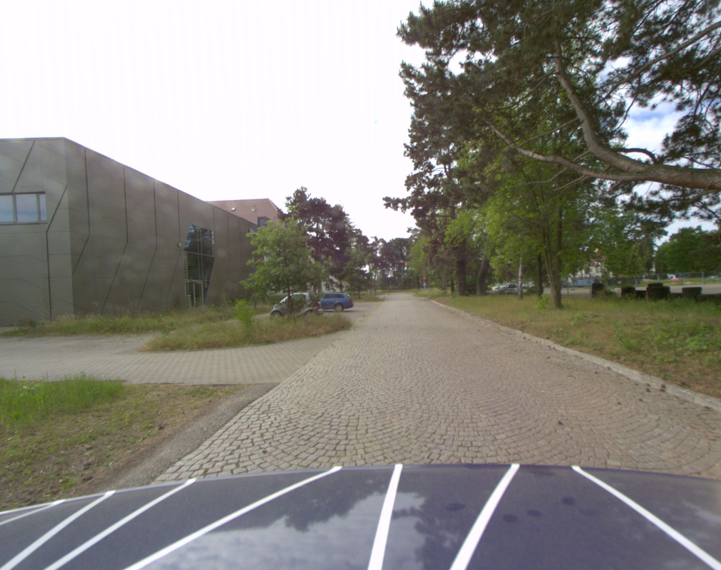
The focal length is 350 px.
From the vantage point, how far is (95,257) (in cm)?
2182

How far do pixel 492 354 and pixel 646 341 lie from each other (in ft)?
11.2

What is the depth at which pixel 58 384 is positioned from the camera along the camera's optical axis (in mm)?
7591

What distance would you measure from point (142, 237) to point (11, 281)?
6.90 meters

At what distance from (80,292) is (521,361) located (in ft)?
75.4

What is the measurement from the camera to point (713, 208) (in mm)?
9427

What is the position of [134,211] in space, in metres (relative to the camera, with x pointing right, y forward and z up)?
(-14.75, 25.12, 4.84)

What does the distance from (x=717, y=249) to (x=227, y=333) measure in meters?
15.7

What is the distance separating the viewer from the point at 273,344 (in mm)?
11318

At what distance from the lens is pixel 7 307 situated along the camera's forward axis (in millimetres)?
20805

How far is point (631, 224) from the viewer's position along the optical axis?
458 inches

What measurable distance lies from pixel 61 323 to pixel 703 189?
77.7 feet

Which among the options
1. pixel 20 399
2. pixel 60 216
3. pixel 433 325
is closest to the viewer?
pixel 20 399

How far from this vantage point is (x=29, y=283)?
67.6 ft

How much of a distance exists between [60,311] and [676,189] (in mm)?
26534

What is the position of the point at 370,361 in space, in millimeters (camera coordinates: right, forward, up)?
(291, 8030, -1786)

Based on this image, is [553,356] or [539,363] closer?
[539,363]

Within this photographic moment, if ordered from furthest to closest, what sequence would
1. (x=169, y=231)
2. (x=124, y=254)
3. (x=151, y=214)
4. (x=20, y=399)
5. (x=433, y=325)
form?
1. (x=169, y=231)
2. (x=151, y=214)
3. (x=124, y=254)
4. (x=433, y=325)
5. (x=20, y=399)

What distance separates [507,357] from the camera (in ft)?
25.3

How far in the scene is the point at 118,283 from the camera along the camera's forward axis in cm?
2345

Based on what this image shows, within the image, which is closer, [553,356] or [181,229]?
[553,356]

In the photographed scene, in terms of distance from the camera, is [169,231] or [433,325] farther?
[169,231]

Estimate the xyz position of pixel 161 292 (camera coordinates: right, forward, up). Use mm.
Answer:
(-14218, 27132, -637)
